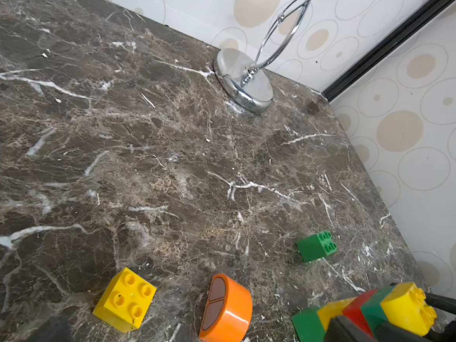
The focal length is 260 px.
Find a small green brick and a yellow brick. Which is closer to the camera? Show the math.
Small green brick: at (305, 320), depth ≈ 30.8 cm
Yellow brick: at (126, 299), depth ≈ 19.7 cm
Comparison: 19.7 < 30.8
Answer: yellow brick
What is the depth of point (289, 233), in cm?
40.0
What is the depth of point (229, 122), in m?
0.451
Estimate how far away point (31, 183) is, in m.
0.235
